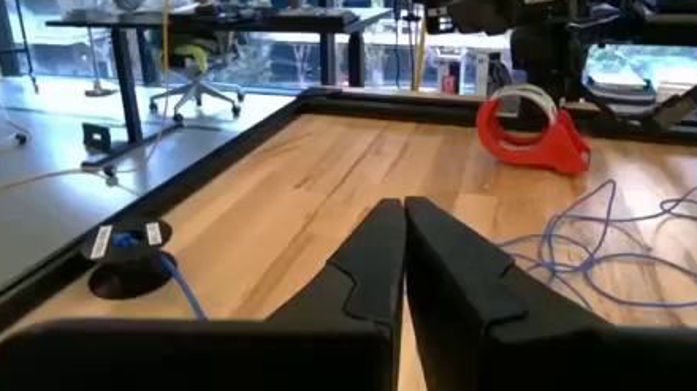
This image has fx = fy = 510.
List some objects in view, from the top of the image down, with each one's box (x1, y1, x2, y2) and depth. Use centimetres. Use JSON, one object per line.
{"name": "red tape dispenser", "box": [477, 84, 591, 174], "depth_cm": 52.7}
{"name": "black cable spool", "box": [79, 218, 177, 301], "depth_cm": 38.2}

